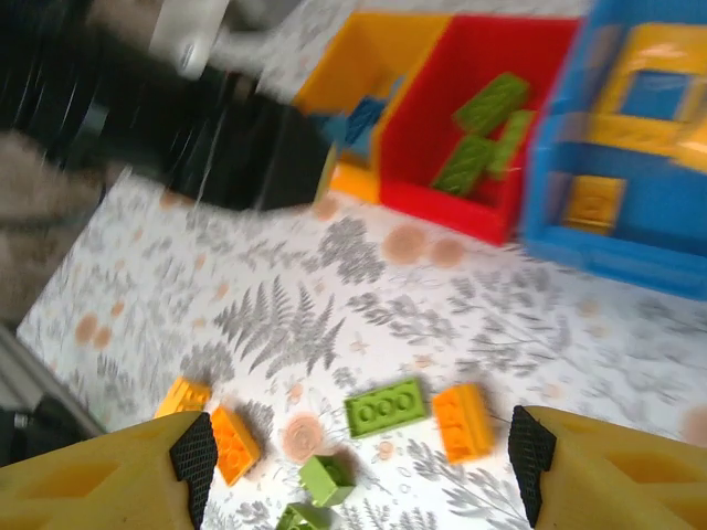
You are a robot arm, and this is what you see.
Width-wise, the green brick at (504, 94) comes in at 3.5 cm.
In the real world, the longest dimension of the green brick at (504, 94) is about 7.0 cm.
The actual distance between the green brick at (504, 94) and the glossy blue plastic bin at (658, 192) is close to 15.6 cm.
Of the green brick at (504, 94) and the glossy blue plastic bin, the one farther from the camera is the green brick.
